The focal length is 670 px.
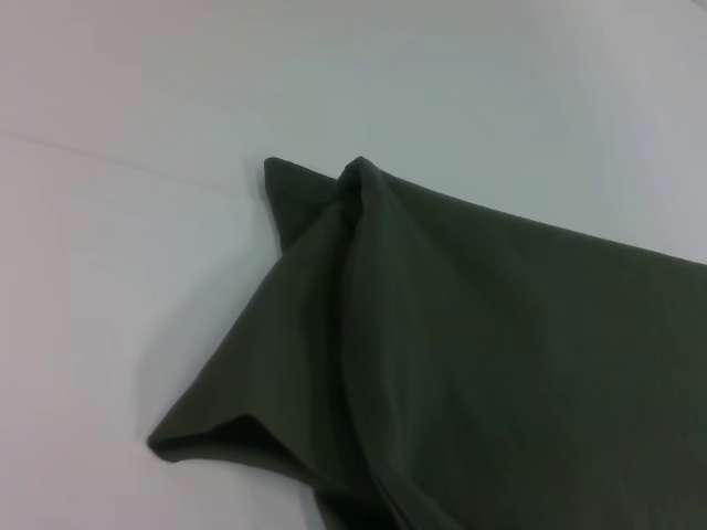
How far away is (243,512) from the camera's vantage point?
0.204m

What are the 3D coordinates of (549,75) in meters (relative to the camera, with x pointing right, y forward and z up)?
(0.153, 0.512, 0.146)

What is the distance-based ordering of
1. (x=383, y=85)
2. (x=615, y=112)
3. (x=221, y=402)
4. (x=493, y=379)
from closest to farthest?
1. (x=221, y=402)
2. (x=493, y=379)
3. (x=383, y=85)
4. (x=615, y=112)

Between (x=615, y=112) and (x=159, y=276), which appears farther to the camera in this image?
(x=615, y=112)

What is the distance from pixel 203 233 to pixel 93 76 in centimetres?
9.3

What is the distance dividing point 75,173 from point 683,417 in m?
0.287

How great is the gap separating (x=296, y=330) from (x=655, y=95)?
468mm

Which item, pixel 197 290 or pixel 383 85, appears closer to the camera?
pixel 197 290

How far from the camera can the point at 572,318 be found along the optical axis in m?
0.328

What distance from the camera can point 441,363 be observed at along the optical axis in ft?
0.897

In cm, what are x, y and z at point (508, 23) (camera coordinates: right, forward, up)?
(13.0, 54.4, 19.7)

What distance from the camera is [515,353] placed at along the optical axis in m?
0.295

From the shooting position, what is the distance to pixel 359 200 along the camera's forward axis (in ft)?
0.999

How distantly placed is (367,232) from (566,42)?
376 millimetres

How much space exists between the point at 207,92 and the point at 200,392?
0.165 meters

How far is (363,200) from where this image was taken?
30.1 cm

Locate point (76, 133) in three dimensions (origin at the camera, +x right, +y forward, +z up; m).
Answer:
(-0.108, 0.271, 0.054)

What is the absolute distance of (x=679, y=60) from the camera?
0.677 m

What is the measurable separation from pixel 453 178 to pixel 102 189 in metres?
0.188

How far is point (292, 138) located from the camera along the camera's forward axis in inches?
12.96

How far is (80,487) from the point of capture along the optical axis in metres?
0.189

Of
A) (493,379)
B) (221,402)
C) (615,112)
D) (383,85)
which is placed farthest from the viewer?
(615,112)

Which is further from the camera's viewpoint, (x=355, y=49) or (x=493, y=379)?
(x=355, y=49)
